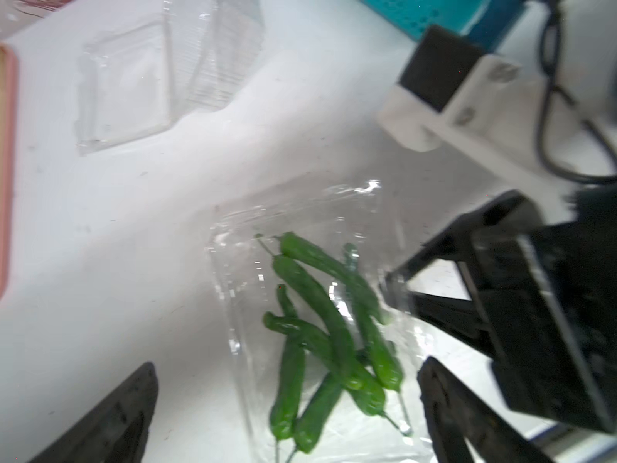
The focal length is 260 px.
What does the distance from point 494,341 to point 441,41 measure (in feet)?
0.383

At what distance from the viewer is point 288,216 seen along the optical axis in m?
0.270

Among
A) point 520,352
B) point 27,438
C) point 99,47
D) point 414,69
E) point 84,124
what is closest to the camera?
point 520,352

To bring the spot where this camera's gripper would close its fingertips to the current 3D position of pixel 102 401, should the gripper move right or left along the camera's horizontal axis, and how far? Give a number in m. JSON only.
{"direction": "left", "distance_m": 0.050}

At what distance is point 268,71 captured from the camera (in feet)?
1.027

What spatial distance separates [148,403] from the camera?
3.37 inches

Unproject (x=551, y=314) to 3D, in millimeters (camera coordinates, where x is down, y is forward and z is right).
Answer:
(23, 87, 73)

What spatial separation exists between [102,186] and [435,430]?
36.8 cm

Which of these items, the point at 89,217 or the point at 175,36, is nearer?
the point at 89,217

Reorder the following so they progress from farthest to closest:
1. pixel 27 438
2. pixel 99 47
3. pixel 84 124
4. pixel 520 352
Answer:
1. pixel 99 47
2. pixel 84 124
3. pixel 27 438
4. pixel 520 352

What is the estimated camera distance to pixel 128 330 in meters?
0.249

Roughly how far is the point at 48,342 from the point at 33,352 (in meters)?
0.019

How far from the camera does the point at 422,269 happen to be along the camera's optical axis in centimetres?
15.5

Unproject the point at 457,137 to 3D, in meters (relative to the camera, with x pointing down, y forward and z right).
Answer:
(-0.039, 0.121, 0.065)

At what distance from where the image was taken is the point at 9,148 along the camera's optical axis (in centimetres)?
30.5

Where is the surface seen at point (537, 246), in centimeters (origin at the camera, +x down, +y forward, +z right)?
(0.4, 9.0, 7.2)

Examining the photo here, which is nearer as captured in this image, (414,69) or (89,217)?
(414,69)

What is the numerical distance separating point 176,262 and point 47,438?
196mm

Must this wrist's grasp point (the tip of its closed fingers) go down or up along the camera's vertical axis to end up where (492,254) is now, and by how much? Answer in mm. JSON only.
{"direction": "up", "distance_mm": 42}

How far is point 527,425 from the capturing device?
0.224m

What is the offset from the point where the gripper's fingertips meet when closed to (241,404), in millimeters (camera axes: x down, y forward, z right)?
(97, 136, -52)

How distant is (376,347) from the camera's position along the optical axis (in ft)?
0.614

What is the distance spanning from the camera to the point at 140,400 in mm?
80

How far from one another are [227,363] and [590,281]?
0.802ft

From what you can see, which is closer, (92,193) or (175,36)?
(92,193)

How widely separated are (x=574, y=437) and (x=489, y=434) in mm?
240

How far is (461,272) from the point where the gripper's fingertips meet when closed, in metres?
0.098
